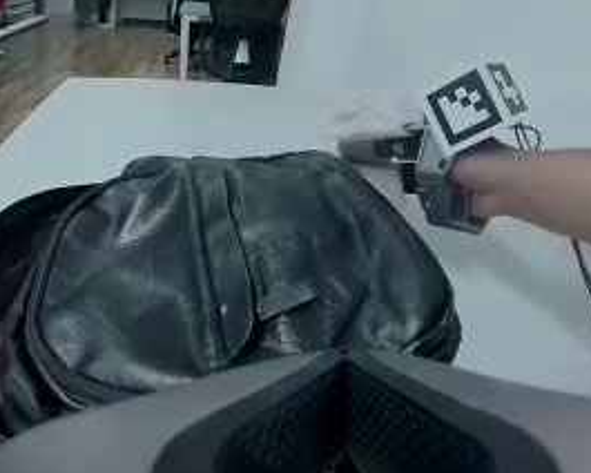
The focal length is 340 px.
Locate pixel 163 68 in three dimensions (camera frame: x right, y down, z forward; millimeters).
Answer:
(-1447, -1752, 3249)

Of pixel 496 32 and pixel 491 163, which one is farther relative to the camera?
pixel 496 32

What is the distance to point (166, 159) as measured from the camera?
0.341 meters

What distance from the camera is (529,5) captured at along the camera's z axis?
0.537 metres

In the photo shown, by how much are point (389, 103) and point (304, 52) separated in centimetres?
124.9

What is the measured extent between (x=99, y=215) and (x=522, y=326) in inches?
16.96

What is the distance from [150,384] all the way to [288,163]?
0.233 m

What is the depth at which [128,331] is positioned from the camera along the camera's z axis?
192 mm

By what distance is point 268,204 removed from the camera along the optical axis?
27.5cm

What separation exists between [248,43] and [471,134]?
213.9cm

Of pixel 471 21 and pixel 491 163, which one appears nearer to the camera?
pixel 491 163

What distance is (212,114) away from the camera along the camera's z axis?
0.610 metres

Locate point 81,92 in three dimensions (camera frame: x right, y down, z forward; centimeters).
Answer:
(-46.2, -28.9, 62.3)

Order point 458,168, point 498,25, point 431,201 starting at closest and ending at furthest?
point 458,168
point 431,201
point 498,25

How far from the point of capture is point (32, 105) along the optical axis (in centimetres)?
216.6

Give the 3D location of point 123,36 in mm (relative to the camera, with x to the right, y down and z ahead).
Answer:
(-2580, -2801, 4177)

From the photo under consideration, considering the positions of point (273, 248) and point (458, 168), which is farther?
point (458, 168)

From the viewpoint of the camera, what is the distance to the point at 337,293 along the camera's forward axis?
218 mm

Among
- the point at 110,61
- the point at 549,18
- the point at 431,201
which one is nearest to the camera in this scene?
the point at 431,201

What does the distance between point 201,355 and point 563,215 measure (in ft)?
0.969

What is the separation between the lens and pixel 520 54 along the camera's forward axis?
596 millimetres

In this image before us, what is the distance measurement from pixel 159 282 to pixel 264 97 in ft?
2.048

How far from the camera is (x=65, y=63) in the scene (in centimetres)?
302.2
